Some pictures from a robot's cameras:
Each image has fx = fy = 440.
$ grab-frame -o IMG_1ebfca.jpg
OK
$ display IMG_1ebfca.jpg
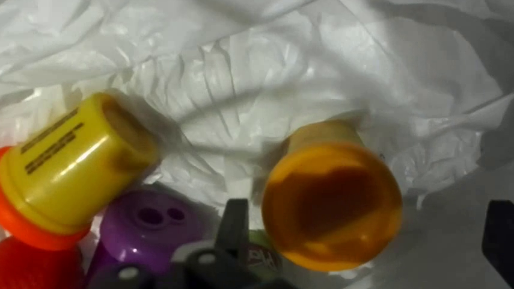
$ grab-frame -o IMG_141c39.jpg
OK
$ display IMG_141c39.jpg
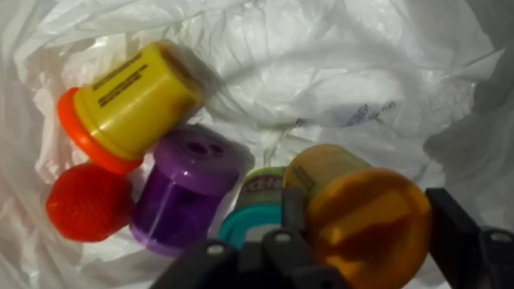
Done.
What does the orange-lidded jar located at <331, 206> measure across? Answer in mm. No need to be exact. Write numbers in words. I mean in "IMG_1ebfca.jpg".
fifty-one millimetres
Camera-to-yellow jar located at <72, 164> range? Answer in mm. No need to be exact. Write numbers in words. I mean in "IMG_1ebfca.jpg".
one hundred seventy-one millimetres
